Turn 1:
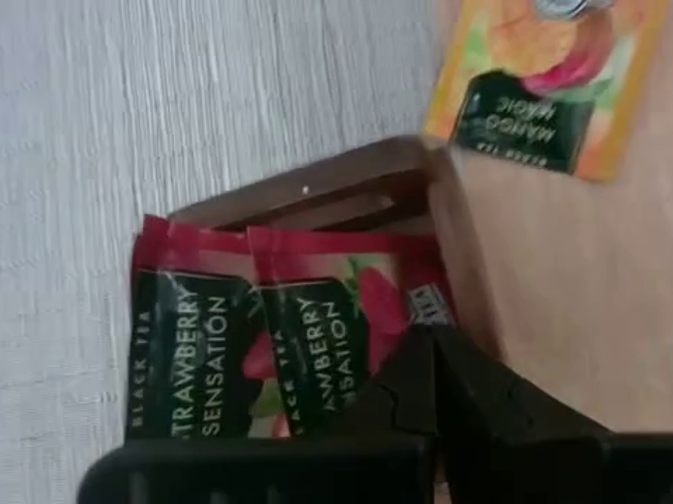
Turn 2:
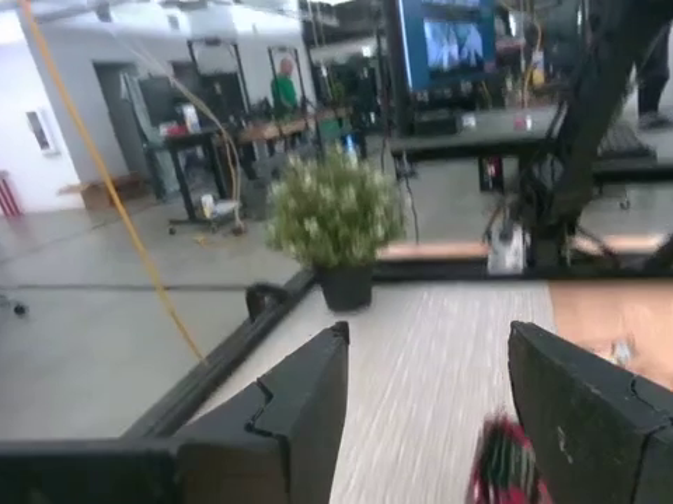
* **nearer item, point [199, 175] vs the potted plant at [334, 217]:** The potted plant at [334, 217]
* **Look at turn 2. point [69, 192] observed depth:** 596.6cm
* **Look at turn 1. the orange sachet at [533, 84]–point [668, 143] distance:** 4.7cm
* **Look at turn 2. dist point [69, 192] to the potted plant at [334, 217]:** 638.1cm
